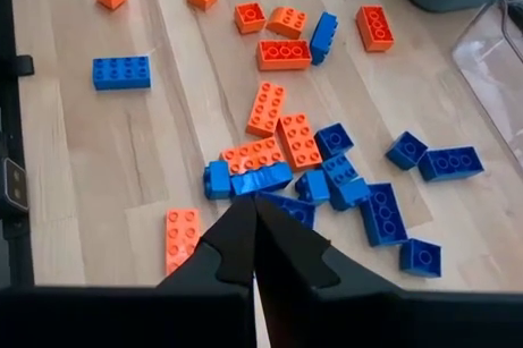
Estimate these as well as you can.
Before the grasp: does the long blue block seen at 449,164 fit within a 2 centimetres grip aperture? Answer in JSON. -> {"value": false}
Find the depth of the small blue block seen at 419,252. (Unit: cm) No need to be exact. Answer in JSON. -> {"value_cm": 38}
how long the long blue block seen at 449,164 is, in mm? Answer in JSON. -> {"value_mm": 73}
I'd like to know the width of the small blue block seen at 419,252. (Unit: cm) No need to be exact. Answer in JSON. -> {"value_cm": 4}
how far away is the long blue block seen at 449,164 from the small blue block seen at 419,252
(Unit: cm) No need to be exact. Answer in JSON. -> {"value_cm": 11}
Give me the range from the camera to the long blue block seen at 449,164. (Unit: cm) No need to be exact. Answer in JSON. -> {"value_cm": 42}
